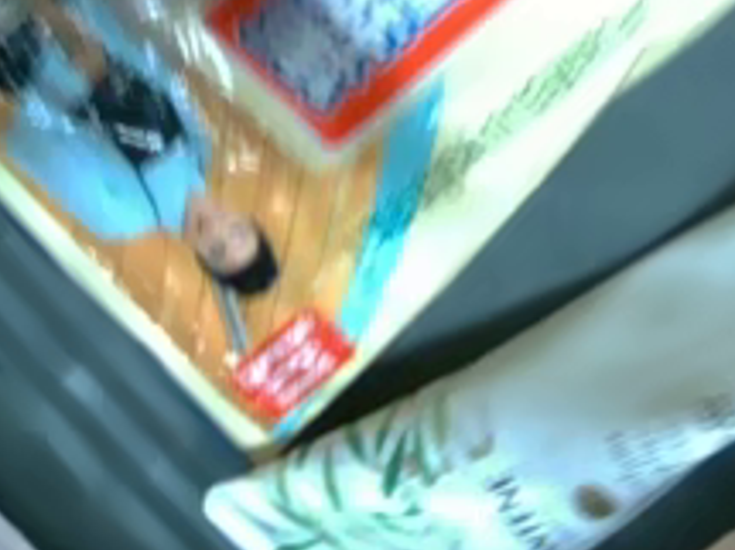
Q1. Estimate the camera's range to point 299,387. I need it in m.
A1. 0.268 m from the camera.

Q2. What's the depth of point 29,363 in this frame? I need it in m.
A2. That's 0.291 m.

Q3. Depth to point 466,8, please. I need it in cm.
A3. Close to 23.4 cm.

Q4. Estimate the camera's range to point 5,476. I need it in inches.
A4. The camera is 11.4 in from point 5,476.

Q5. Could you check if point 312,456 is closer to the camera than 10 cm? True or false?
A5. False.

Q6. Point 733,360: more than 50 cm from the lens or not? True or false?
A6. False.

